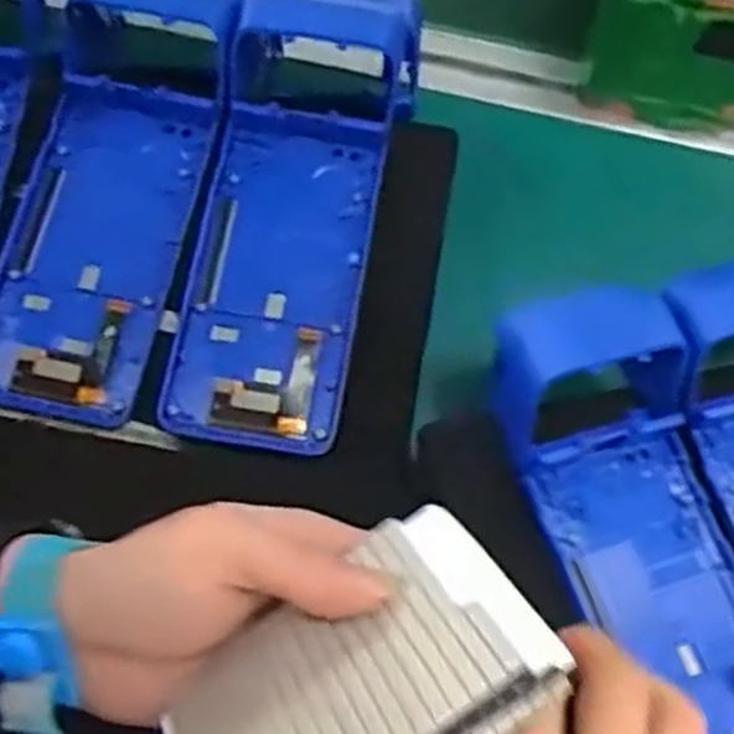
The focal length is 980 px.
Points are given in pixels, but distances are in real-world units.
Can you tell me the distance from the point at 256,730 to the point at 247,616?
0.143ft

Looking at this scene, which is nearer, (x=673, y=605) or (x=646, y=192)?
(x=673, y=605)

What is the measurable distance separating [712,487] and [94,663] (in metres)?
0.275

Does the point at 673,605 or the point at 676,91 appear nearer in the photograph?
the point at 673,605

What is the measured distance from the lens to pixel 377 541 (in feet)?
1.102

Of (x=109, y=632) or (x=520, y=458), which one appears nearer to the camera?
(x=109, y=632)

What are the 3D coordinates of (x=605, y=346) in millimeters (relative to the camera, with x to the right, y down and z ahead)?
(99, -9, 405)

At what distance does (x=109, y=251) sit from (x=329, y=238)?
0.106 meters

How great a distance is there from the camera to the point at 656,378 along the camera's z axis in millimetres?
463

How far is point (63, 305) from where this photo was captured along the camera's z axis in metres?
0.460

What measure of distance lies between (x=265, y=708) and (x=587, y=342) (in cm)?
19.3

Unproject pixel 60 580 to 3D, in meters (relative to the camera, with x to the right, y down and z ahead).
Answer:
(-0.104, 0.072, 0.335)

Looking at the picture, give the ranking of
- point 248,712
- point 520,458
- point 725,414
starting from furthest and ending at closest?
point 725,414 → point 520,458 → point 248,712

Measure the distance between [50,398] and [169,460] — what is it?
0.061 m

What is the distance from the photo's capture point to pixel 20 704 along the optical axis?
1.083ft

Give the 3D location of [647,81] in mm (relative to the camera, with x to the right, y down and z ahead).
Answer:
(151, -154, 521)

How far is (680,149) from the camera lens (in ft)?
1.836

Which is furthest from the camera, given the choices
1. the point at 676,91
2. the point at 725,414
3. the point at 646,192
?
the point at 646,192

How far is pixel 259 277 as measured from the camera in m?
0.468

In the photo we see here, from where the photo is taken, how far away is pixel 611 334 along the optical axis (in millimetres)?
409

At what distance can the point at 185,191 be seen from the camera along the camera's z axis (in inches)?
19.26

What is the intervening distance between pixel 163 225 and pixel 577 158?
249mm

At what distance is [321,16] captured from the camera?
470mm
